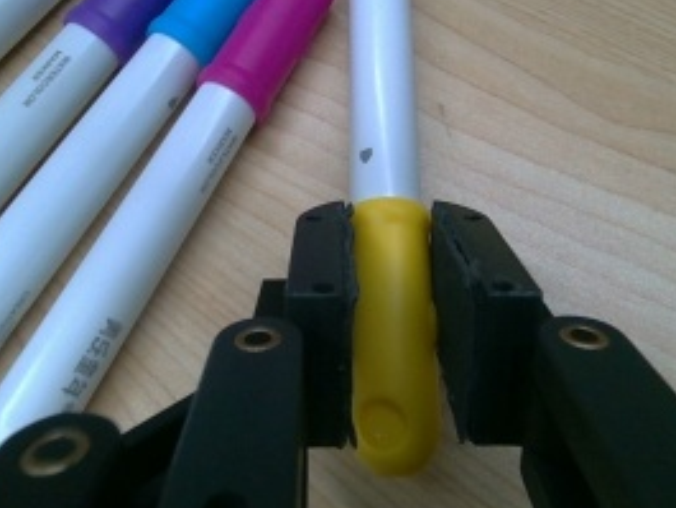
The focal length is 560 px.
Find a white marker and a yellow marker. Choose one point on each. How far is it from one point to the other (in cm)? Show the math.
White marker: pixel (49, 384), depth ~ 9.9 cm
Yellow marker: pixel (394, 368), depth ~ 8.4 cm
Difference in the image plane ~ 6.1 cm
Depth difference = 9.9 - 8.4 = 1.5 cm
Distance = sqrt(difference in the image plane**2 + depth difference**2) = sqrt(6.1**2 + 1.5**2) = 6.3 cm
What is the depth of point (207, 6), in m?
0.130
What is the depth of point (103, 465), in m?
0.054
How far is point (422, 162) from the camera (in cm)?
13.0
